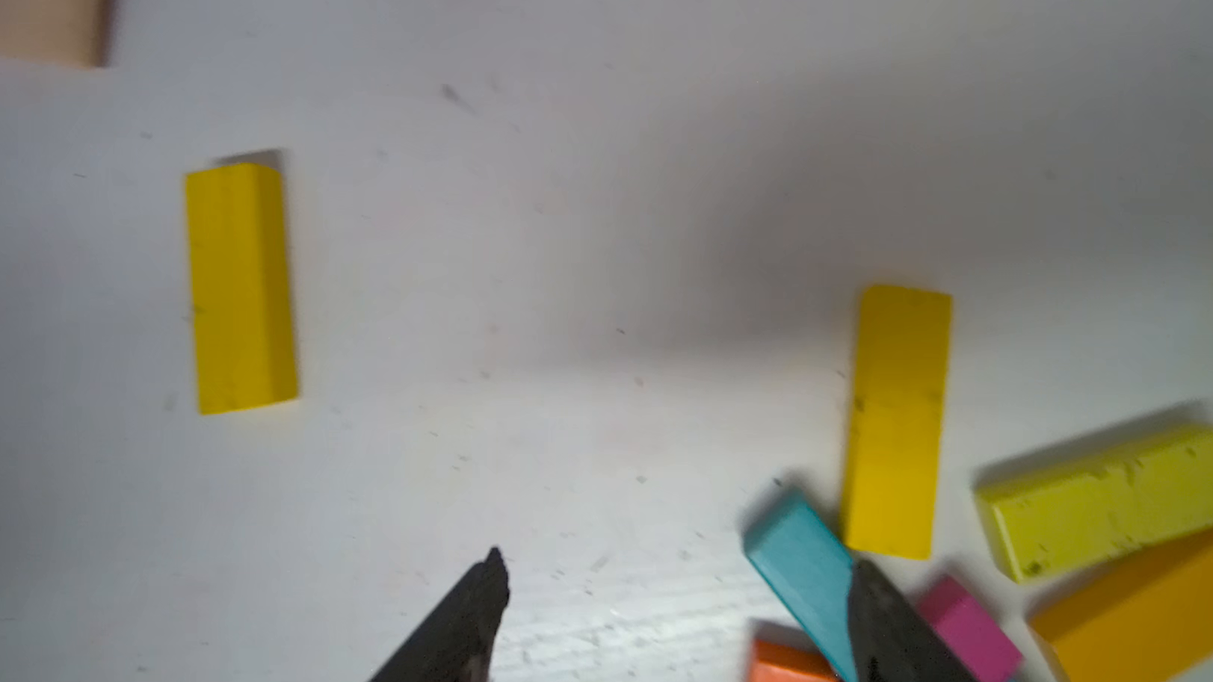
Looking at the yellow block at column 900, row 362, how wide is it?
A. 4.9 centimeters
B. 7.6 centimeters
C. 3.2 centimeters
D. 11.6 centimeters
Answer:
C
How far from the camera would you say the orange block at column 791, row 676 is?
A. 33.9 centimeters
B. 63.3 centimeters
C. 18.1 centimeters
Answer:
C
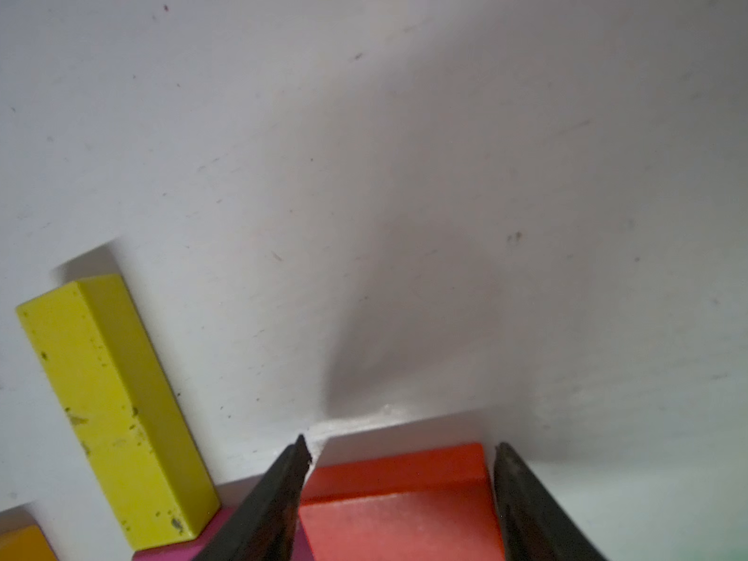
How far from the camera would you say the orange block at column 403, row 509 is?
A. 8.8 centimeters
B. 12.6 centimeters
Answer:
A
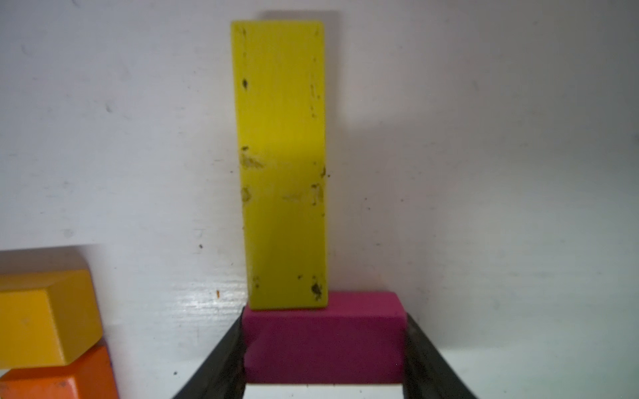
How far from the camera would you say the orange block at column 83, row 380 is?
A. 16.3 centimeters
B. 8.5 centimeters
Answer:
B
